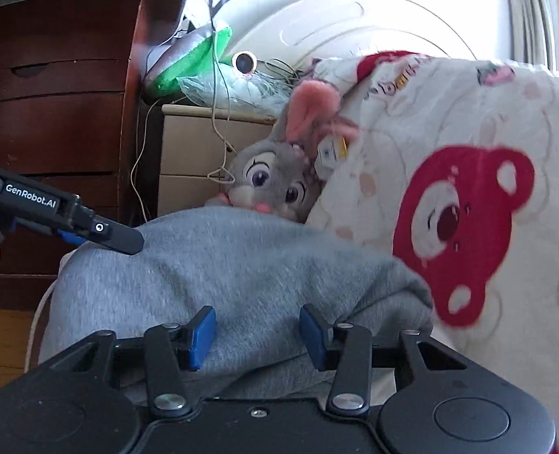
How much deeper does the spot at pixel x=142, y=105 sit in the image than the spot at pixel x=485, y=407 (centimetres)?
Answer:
Roughly 59.6 centimetres
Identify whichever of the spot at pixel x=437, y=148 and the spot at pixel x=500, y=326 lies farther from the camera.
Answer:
The spot at pixel x=437, y=148
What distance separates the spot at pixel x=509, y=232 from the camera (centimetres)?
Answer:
Roughly 28.7 centimetres
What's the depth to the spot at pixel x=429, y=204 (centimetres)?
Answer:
Roughly 40.6 centimetres
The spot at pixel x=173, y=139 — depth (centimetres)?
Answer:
Roughly 67.0 centimetres
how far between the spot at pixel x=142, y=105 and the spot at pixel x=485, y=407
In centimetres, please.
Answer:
Roughly 78.3 centimetres
